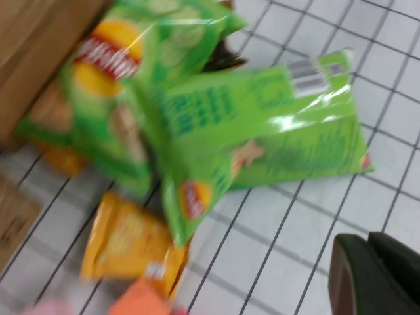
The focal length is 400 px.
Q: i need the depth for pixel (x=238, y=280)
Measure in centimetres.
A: 33.6 cm.
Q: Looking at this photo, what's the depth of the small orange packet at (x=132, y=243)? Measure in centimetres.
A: 33.1 cm.
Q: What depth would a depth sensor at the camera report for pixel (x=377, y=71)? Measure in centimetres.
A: 40.5 cm.
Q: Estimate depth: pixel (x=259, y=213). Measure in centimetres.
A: 35.6 cm.
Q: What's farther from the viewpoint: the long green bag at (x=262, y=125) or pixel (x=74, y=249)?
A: Pixel (x=74, y=249).
